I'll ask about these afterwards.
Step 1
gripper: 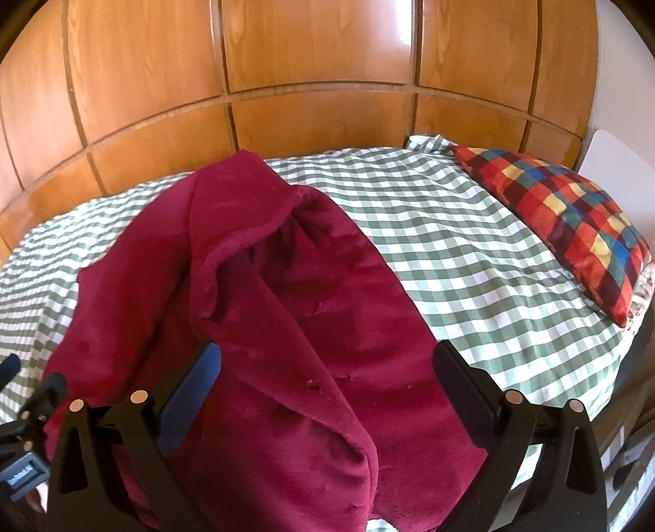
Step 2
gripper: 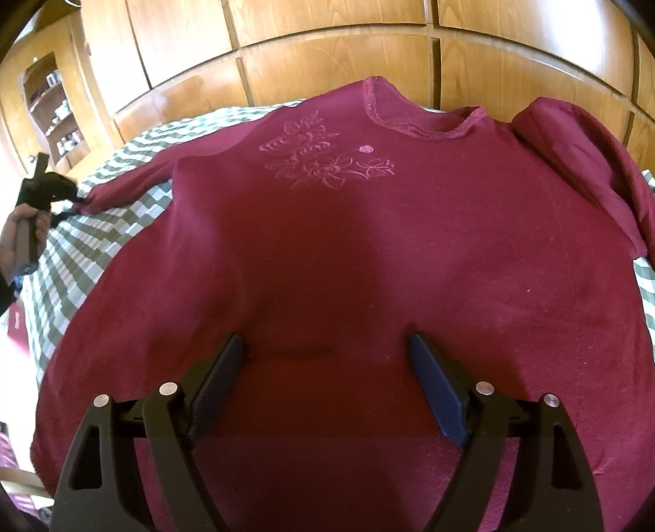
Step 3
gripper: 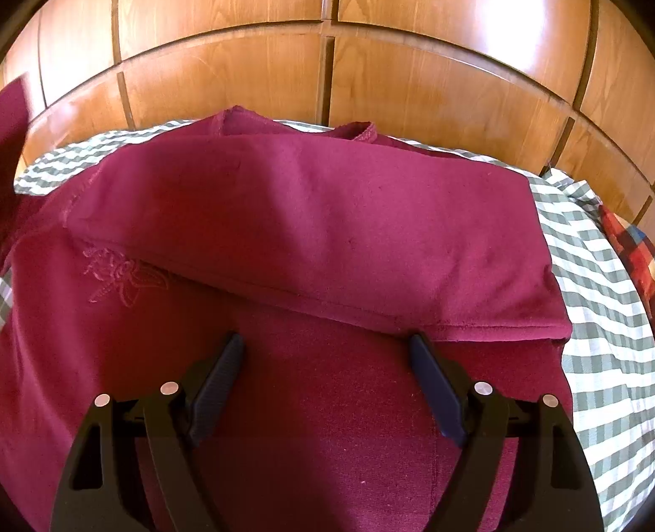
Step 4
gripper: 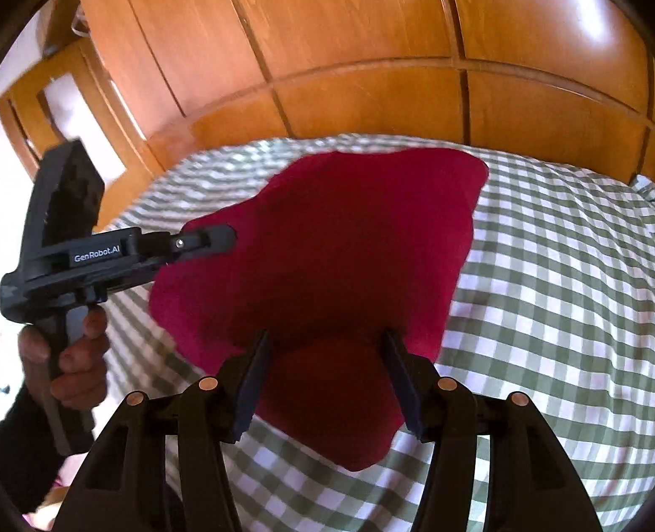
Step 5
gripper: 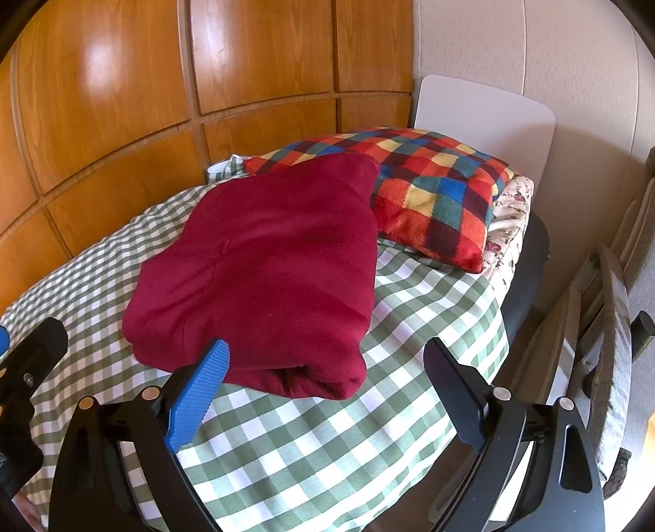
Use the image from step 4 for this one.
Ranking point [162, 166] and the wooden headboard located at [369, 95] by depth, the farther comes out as point [162, 166].
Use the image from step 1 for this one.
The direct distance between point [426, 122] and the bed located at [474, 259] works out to 44.0 centimeters.
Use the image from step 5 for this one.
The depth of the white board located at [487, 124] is 68.2 centimeters.
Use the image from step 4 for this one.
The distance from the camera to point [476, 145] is 39.7 centimeters.
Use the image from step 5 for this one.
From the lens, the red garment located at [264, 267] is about 18.4 centimeters away.
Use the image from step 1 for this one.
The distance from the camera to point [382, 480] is 11.6 centimeters.
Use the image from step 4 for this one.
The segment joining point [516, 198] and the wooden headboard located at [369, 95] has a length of 33.9 centimeters.
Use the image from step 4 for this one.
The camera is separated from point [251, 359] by 9.1 centimeters.
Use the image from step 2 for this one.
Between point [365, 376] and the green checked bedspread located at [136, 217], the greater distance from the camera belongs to the green checked bedspread located at [136, 217].
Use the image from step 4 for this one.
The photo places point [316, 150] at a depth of 46.4 centimeters.
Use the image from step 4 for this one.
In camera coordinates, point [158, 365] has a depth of 25.8 centimeters.
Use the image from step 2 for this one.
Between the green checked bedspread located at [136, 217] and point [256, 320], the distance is 27.4 centimeters.
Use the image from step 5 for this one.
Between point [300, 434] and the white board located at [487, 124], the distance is 99.4 centimeters.
